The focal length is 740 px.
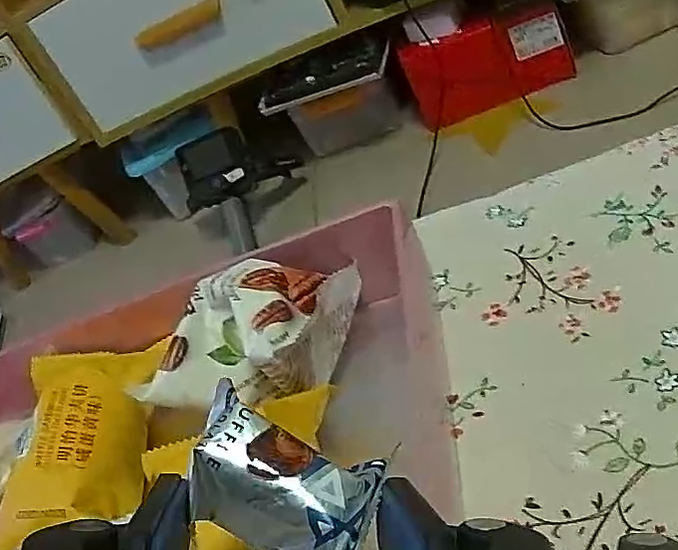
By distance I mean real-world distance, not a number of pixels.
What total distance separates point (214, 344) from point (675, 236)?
181 millimetres

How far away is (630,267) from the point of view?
269 millimetres

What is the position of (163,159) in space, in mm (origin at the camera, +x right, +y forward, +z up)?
(-248, 1029, 167)

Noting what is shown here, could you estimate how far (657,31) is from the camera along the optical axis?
0.952m

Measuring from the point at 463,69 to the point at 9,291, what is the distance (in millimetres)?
842

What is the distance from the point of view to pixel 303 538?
0.131 m

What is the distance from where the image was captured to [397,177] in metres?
0.965

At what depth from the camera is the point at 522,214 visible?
0.315 m

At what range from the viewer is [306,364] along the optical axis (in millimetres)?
248

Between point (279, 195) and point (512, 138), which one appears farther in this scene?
point (279, 195)

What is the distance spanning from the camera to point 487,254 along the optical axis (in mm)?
307

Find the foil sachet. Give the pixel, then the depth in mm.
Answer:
(288, 515), 131 mm

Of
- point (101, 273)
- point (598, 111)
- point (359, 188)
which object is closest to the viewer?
point (598, 111)

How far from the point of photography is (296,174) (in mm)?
1077

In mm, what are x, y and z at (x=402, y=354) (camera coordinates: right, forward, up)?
(24, 280, -30)

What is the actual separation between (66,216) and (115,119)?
23.2 centimetres

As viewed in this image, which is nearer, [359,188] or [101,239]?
[359,188]

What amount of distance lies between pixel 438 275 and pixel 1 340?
3.224ft
